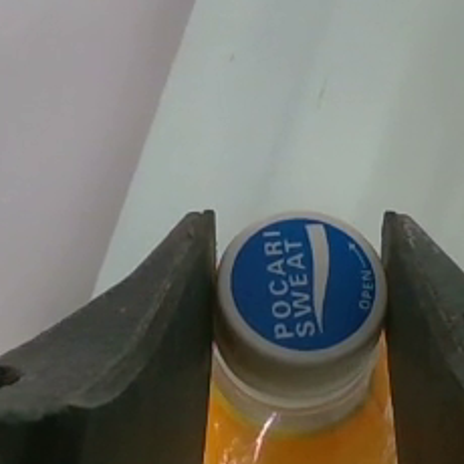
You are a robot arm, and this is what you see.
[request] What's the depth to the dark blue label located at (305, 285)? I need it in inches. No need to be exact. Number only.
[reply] 5
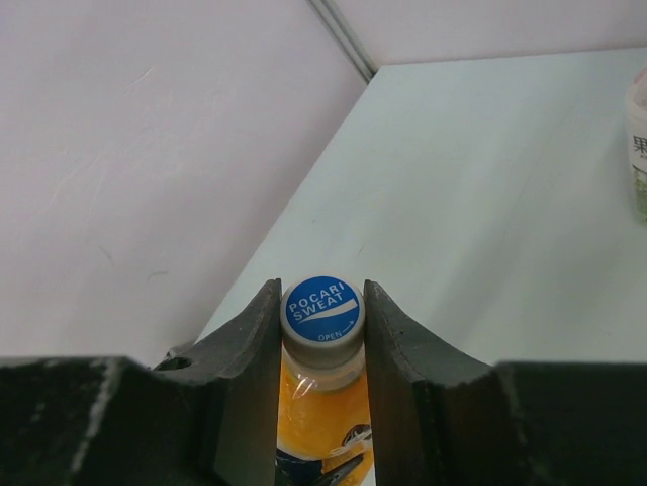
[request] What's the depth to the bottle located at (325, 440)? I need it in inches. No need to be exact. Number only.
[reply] 6
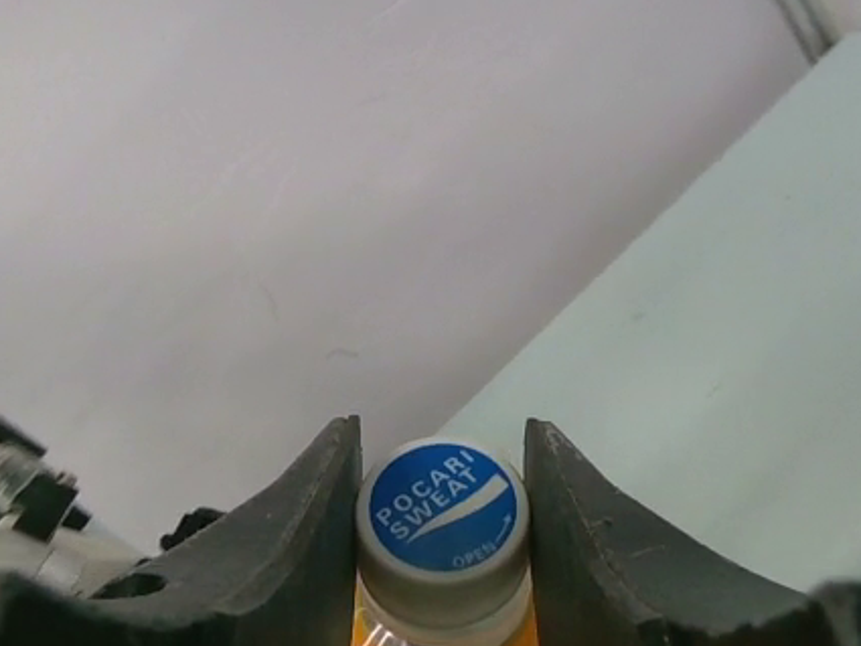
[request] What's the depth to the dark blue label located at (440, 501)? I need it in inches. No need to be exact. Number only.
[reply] 5
